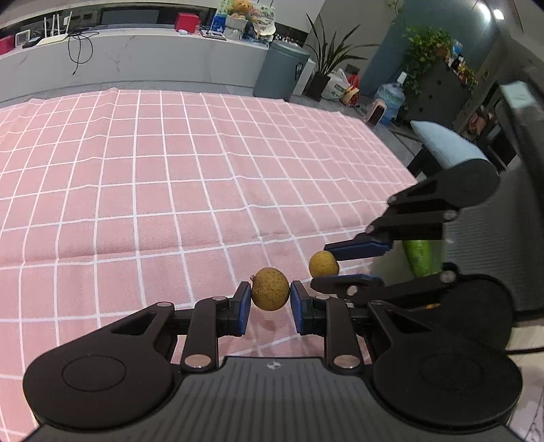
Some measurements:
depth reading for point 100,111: 0.288 m
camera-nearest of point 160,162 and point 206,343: point 206,343
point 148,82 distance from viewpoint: 1.182 m
